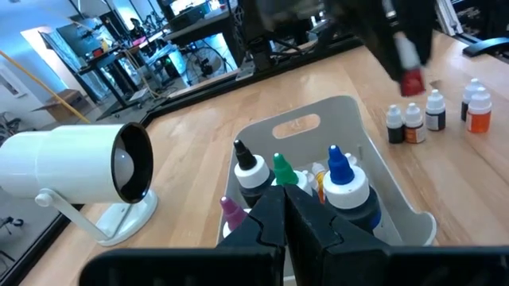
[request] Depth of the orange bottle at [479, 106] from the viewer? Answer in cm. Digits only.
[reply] 25.6
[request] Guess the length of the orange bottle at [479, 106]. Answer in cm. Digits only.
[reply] 4.7
